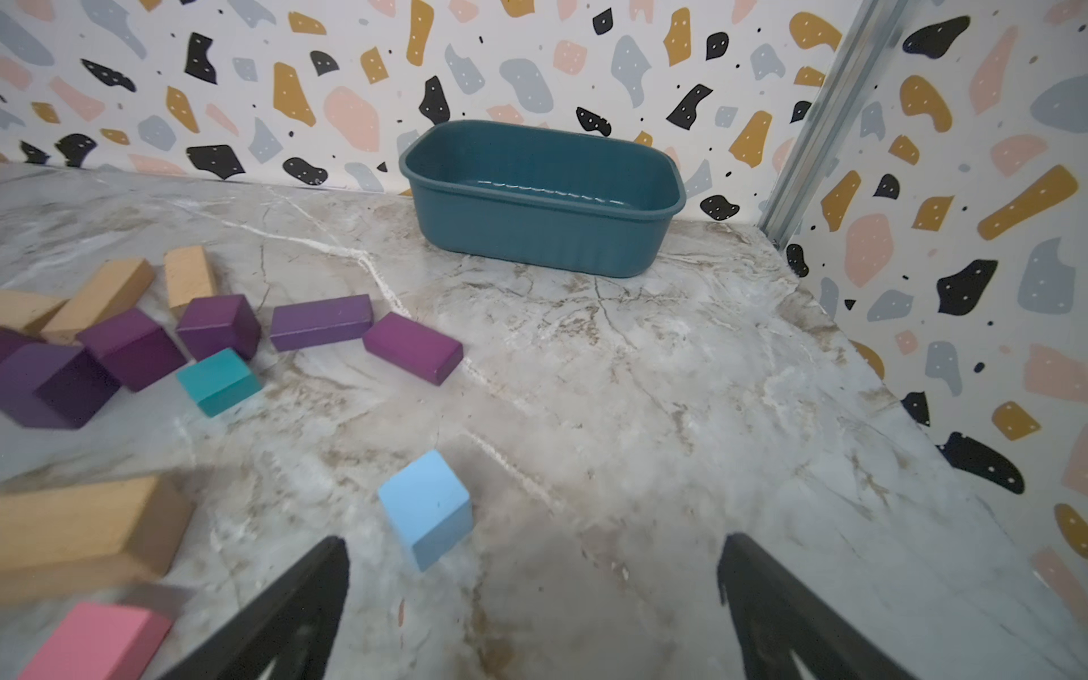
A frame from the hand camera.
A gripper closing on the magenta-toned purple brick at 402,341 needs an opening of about 1.2 inches.
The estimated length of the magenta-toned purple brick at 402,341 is 2.5 inches.
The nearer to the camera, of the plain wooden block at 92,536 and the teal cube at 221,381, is the plain wooden block.
